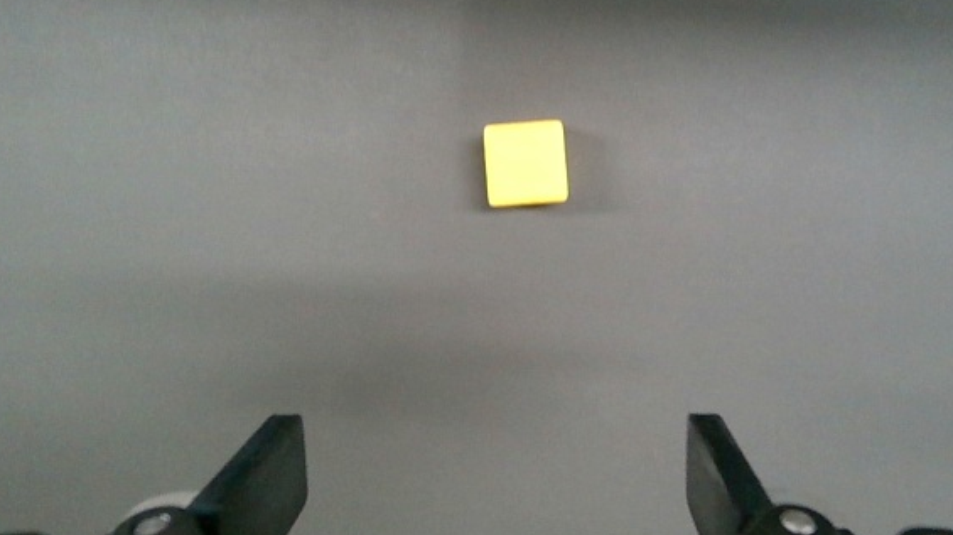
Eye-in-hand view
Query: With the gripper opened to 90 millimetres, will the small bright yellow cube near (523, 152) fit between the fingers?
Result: Yep.
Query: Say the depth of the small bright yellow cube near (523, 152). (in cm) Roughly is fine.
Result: 40 centimetres.
